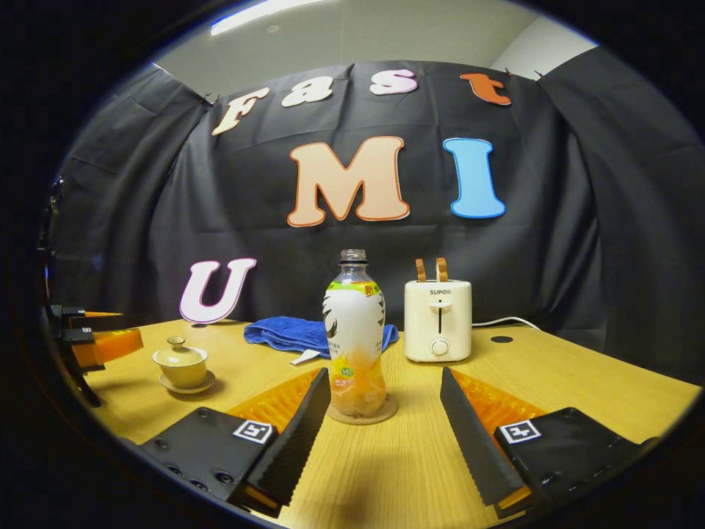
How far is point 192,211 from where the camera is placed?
78.6 centimetres

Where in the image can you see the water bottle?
(354, 338)

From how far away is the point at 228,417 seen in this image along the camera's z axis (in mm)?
71

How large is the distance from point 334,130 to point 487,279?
2.437 ft

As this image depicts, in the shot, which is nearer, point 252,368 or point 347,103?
point 252,368

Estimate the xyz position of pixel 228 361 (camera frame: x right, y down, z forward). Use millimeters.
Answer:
(-262, 216, 395)

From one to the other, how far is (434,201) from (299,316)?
0.57 meters

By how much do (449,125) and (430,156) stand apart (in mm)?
172

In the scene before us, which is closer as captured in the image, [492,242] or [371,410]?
[371,410]

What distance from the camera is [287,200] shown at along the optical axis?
71.7 centimetres

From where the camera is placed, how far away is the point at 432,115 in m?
0.62

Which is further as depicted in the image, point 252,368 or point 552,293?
point 552,293

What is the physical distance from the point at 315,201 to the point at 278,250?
0.21 metres

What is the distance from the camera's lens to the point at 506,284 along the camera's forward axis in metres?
0.58

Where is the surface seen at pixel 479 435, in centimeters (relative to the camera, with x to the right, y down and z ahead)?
(4.7, 8.0, 6.0)

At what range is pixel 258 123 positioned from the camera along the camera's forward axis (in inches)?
29.34

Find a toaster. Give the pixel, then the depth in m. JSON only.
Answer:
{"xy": [438, 320], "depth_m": 0.388}

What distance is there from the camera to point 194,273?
0.78 meters

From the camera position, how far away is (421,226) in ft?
2.09
